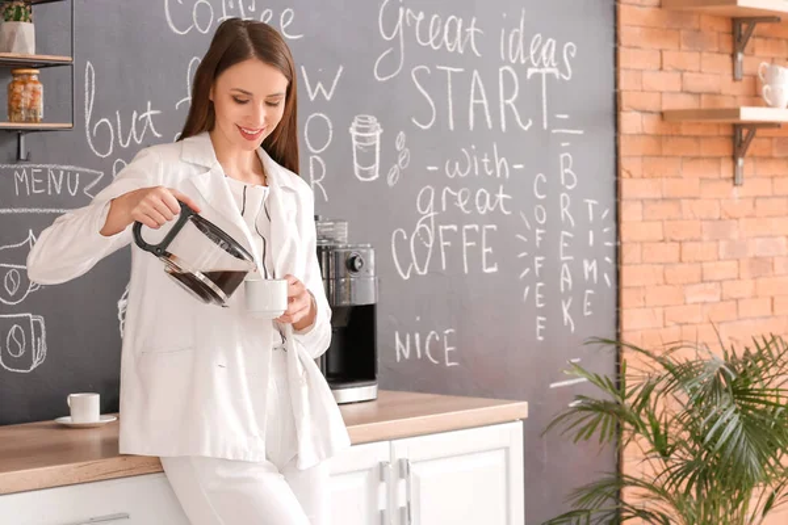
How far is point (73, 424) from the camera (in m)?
2.854
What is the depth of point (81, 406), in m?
2.840
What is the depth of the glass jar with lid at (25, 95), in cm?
286.5
